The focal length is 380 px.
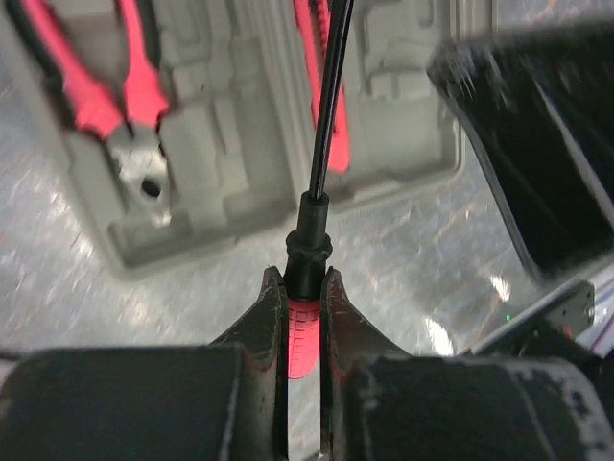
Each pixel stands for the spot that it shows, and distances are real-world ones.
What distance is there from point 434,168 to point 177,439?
0.28 m

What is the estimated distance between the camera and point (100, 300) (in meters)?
0.23

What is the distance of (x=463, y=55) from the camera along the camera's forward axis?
0.11 m

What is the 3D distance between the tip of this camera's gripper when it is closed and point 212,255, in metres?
0.10

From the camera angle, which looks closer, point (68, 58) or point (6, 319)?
point (68, 58)

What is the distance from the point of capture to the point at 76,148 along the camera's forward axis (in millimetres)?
183

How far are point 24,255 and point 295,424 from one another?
0.24 metres

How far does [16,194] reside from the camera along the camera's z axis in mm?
198

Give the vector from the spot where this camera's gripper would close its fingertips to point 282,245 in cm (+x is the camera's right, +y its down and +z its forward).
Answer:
(-1.9, -1.0, 11.9)

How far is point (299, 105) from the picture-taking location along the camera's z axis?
218 mm

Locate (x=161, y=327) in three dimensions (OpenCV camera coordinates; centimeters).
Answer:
(-10.2, 6.5, 25.2)

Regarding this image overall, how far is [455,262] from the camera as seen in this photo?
1.122 feet

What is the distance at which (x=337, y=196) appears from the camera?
0.26m

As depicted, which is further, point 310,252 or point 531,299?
point 531,299

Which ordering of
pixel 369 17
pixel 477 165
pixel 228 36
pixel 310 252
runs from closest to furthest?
pixel 310 252, pixel 228 36, pixel 369 17, pixel 477 165

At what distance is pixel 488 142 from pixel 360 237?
18.4 centimetres

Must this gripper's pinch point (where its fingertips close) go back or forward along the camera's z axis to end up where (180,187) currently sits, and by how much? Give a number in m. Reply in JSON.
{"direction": "forward", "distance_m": 0.063}

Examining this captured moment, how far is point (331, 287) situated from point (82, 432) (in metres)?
0.10

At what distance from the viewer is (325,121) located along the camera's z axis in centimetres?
10.3

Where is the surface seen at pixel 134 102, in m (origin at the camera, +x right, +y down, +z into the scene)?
(-0.088, -0.064, 0.184)

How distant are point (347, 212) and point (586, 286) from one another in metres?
0.35

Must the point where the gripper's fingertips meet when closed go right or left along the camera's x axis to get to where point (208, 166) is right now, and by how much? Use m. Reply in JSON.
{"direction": "left", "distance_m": 0.057}

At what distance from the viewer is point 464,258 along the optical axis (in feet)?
1.14

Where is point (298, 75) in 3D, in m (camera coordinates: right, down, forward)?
(-0.008, -0.088, 0.212)

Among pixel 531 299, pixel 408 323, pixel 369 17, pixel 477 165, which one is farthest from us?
pixel 531 299

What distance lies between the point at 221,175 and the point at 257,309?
5.42 inches

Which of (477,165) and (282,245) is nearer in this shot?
(282,245)
